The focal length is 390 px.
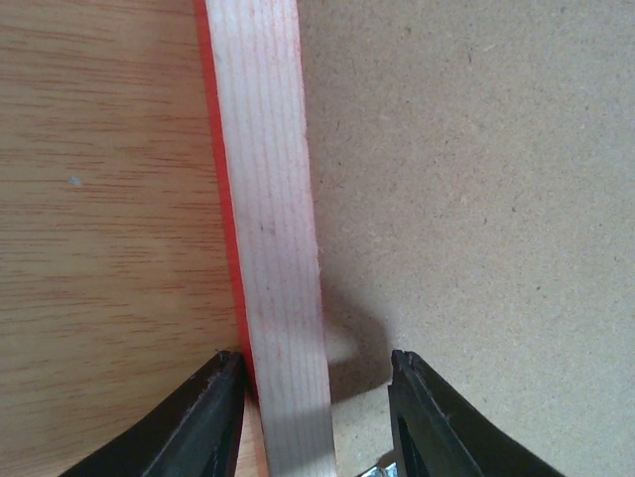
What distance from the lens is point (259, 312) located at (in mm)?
77

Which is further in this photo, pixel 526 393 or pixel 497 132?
pixel 526 393

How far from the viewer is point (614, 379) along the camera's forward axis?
0.151 meters

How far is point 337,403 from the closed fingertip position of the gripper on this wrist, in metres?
0.017

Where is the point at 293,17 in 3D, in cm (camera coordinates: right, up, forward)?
(-0.4, 4.0, 7.0)

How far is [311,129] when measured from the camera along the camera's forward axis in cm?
9.2

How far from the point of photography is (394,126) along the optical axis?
0.098 m

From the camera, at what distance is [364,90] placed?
0.304ft

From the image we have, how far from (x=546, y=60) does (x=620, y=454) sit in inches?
6.33

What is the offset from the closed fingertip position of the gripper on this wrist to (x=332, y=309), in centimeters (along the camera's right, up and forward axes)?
(0.4, 1.5, 0.5)

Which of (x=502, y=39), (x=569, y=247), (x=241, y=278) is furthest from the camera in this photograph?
(x=569, y=247)

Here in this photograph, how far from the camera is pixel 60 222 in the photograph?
78 mm

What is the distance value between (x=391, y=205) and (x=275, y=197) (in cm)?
3.9

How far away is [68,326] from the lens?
8.2cm

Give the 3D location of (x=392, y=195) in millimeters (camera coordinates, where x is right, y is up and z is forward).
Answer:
(20, 10, 101)

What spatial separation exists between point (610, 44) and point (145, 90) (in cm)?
13.7

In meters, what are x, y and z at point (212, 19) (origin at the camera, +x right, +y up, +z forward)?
(-0.017, 0.037, 0.066)

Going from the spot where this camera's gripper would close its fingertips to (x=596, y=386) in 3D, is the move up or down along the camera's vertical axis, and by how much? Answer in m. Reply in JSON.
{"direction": "down", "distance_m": 0.024}

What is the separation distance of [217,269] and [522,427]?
122mm

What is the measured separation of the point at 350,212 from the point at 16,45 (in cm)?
7.5

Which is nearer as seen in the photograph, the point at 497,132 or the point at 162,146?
the point at 162,146

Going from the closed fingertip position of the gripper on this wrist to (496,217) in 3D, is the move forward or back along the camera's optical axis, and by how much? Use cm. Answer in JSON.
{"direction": "forward", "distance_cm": 2.1}

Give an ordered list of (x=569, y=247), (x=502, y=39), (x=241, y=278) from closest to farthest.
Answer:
(x=241, y=278)
(x=502, y=39)
(x=569, y=247)

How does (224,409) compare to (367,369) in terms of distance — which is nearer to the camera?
(224,409)

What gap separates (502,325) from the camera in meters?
0.125

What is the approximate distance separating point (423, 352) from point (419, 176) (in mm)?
51

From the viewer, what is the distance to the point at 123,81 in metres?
0.077
